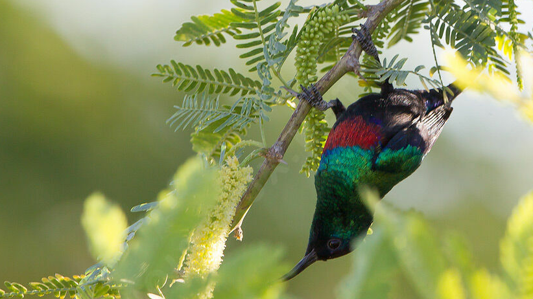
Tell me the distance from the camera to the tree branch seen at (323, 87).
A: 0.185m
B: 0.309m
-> B
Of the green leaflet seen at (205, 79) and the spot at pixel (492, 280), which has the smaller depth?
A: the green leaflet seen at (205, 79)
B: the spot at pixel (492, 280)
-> B
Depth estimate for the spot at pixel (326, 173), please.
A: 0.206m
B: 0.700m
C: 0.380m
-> C
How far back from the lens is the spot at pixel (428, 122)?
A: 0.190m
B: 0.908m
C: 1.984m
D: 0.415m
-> D
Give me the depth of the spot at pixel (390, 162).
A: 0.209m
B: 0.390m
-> B
